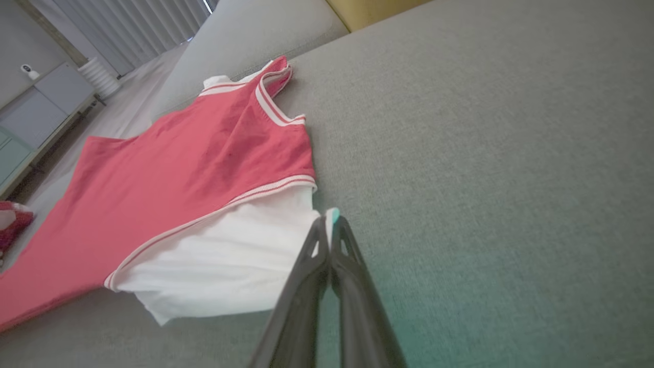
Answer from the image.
distance camera to the spot at pixel [63, 191]: 41.7 cm
the spot at pixel [441, 187] or the spot at pixel [71, 16] in front: the spot at pixel [441, 187]
the spot at pixel [116, 83] depth value: 281.8 cm
the spot at pixel [131, 23]/the spot at pixel [488, 156] farther from lens: the spot at pixel [131, 23]
the spot at pixel [572, 230] observed depth: 12.9 cm
